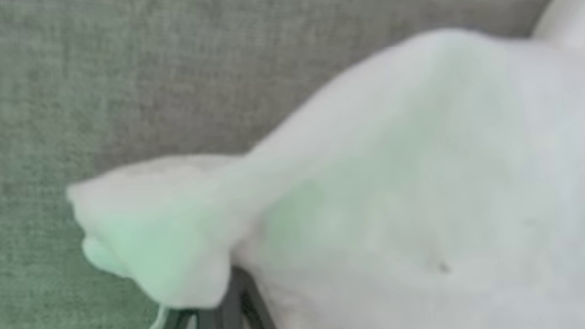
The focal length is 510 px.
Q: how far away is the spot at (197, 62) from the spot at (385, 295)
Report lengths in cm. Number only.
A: 4.9
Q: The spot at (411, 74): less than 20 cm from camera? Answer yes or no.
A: Yes.
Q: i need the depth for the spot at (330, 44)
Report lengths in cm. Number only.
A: 8.1
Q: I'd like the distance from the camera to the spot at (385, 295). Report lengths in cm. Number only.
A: 8.5
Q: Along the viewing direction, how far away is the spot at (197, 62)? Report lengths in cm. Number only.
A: 7.8
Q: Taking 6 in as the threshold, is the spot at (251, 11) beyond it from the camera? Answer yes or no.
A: No.
